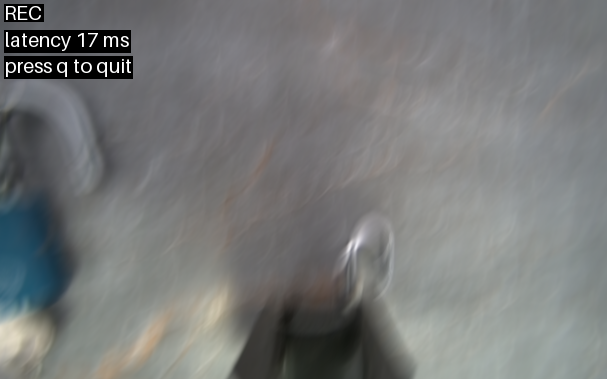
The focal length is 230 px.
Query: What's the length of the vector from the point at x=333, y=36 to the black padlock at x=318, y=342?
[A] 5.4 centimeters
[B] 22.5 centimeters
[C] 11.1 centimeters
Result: [C] 11.1 centimeters
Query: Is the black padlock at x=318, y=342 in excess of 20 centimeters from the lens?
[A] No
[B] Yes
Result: [A] No
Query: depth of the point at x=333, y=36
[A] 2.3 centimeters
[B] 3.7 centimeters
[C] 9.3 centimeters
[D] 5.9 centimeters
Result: [C] 9.3 centimeters
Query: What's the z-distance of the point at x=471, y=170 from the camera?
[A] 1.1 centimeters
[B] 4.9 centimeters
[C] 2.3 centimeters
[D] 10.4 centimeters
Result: [D] 10.4 centimeters
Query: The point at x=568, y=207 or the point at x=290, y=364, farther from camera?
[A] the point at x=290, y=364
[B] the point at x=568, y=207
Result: [B] the point at x=568, y=207
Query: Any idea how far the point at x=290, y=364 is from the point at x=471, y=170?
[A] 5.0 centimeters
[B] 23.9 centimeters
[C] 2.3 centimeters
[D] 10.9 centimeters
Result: [D] 10.9 centimeters
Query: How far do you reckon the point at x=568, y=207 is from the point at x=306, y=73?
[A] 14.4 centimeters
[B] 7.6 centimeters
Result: [A] 14.4 centimeters
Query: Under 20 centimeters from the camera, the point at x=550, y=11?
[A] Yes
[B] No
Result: [A] Yes
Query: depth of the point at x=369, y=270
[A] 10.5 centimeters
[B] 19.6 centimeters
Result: [A] 10.5 centimeters
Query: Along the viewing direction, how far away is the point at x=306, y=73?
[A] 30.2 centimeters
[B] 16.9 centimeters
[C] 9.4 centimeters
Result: [C] 9.4 centimeters
